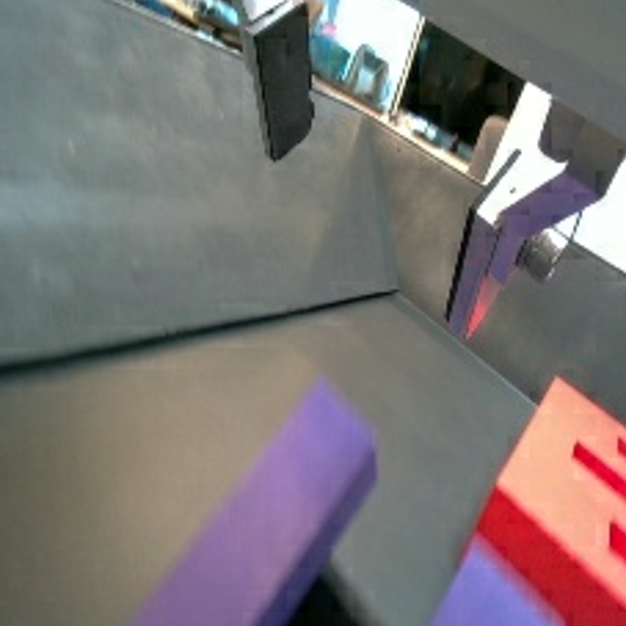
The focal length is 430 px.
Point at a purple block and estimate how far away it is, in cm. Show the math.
Pixel: (233, 591)
Opposite edges: (215, 517), (306, 588)
Apparent size = sqrt((306 - 215)**2 + (588 - 517)**2) = 115 px
Real size ~ 3.9 cm
Depth = focal length * real size / apparent size = 430 * 3.9 / 115 = 14.6 cm
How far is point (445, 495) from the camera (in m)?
0.32
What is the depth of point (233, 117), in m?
0.41
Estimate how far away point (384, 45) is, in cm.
245.6
